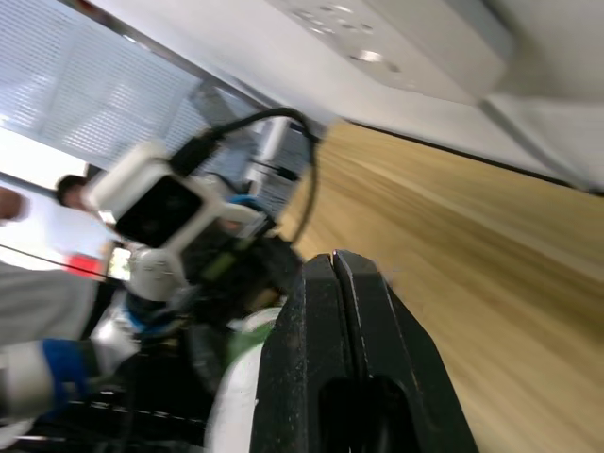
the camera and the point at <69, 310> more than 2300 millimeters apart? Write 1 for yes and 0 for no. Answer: 0
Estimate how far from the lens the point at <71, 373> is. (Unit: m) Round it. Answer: 0.34 meters
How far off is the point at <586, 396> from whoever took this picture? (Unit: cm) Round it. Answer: 22 centimeters
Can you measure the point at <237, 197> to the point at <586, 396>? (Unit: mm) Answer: 253 millimeters
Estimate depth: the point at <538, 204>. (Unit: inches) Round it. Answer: 11 inches
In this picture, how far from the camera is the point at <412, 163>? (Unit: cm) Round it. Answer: 44 centimeters
